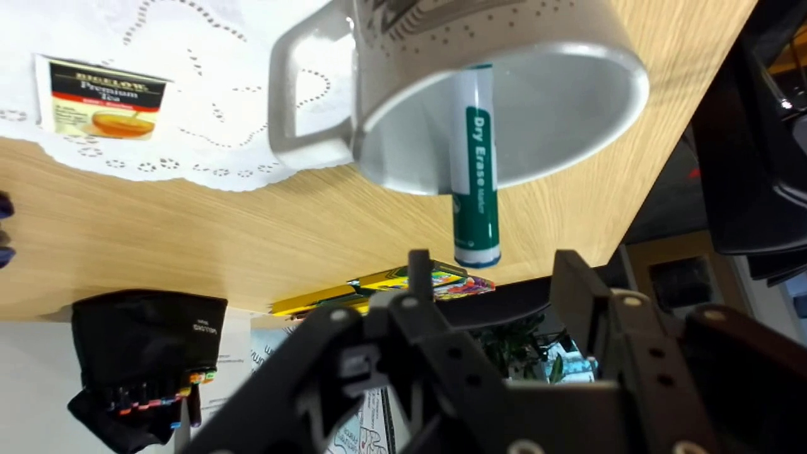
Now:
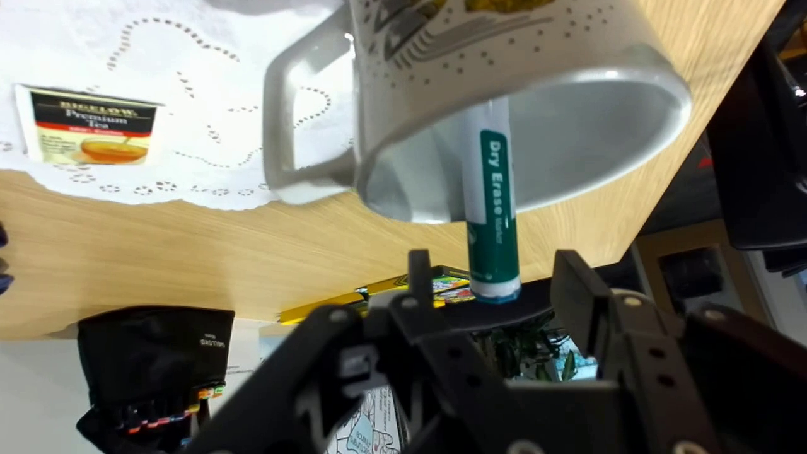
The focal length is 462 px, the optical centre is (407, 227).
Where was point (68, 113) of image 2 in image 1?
[83, 85]
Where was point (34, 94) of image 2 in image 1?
[52, 65]
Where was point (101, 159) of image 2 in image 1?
[110, 133]
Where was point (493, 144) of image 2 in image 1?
[477, 120]
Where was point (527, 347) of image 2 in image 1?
[516, 349]
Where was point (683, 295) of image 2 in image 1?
[672, 304]
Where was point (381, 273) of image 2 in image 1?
[373, 266]
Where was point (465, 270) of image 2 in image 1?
[456, 266]
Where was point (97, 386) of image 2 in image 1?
[89, 367]
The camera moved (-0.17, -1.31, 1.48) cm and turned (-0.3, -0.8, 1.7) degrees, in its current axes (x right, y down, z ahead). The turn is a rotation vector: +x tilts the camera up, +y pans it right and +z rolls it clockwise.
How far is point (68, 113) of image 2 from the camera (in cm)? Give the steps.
Match in image 1: (83, 85)
Lens distortion: small
Corrected for the turn = (83, 85) rotated by (0.3, 0.8, -1.7) degrees = (88, 93)
Shift in x = 88 − 68 = 20 px
Pixels from centre = 88 − 407 = -319 px
Depth = (focal length × move right − pixels from centre × move ahead) / shift = (462 × (-0.17) − (-319) × 1.48) / 20 = (-78.54 − (-472.12)) / 20 = 393.58 / 20 = 19.7 cm
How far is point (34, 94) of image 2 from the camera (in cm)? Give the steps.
Match in image 1: (52, 65)
Lens distortion: small
Corrected for the turn = (52, 65) rotated by (0.3, 0.8, -1.7) degrees = (57, 74)
Shift in x = 57 − 34 = 23 px
Pixels from centre = 57 − 407 = -350 px
Depth = (focal length × move right − pixels from centre × move ahead) / shift = (462 × (-0.17) − (-350) × 1.48) / 23 = (-78.54 − (-518)) / 23 = 439.46 / 23 = 19.1 cm
